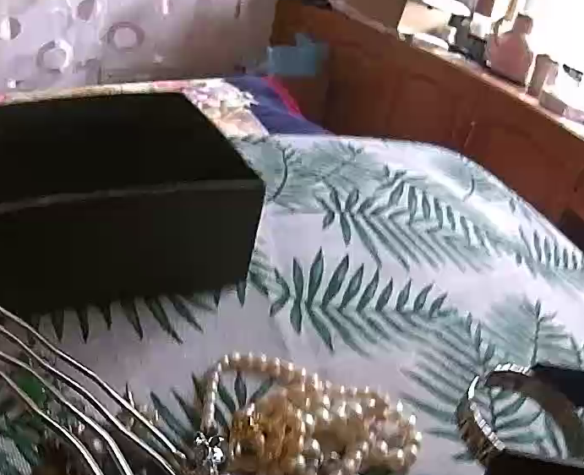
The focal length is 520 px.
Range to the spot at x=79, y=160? 0.29 meters.
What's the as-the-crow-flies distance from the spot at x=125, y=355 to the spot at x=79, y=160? 0.14 meters.
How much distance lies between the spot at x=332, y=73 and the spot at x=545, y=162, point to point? 0.94 meters.
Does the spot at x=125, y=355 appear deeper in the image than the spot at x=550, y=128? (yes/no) No.
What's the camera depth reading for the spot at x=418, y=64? 1.62 meters.
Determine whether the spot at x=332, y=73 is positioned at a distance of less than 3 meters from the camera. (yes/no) Yes.
